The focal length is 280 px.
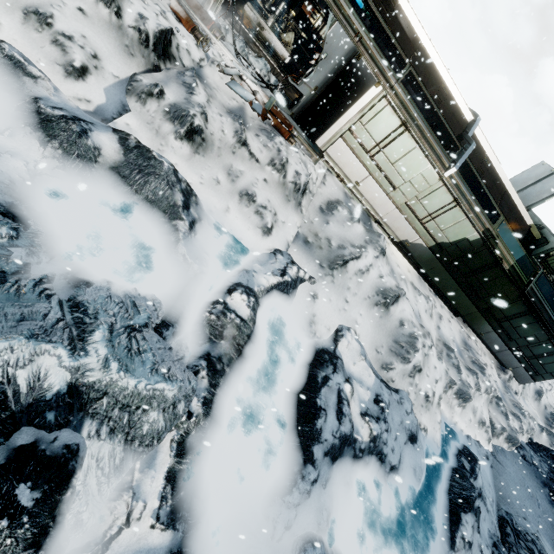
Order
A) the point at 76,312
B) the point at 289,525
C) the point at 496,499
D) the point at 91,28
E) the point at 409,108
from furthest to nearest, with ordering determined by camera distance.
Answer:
the point at 496,499 > the point at 409,108 > the point at 91,28 > the point at 289,525 > the point at 76,312

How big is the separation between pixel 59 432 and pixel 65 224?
9.94 feet

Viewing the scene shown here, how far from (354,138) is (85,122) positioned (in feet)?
27.1

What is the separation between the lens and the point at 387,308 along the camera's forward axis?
30.3ft

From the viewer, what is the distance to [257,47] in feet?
40.5

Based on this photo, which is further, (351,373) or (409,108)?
(409,108)

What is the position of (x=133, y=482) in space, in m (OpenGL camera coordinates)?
(-1.75, -2.51, -3.38)

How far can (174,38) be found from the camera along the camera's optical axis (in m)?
6.90

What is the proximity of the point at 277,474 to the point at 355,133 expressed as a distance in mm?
10269

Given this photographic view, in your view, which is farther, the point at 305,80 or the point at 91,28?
the point at 305,80

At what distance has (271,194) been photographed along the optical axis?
304 inches

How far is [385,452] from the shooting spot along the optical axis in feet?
22.1

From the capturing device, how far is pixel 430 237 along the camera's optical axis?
462 inches

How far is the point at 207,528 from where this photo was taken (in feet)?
12.6

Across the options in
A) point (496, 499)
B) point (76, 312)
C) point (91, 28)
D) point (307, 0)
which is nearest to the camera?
point (76, 312)

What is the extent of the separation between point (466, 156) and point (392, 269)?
15.9 feet

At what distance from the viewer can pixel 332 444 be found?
5.54m

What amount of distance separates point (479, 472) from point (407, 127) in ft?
39.8

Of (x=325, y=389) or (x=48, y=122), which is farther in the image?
(x=325, y=389)

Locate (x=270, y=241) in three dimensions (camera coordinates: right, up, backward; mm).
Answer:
(-173, 932, -7367)

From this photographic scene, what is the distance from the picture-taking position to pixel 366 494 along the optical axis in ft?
20.4

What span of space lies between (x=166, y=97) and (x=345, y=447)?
8.60 meters

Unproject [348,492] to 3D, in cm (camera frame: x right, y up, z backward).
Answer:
(148, -444, -572)
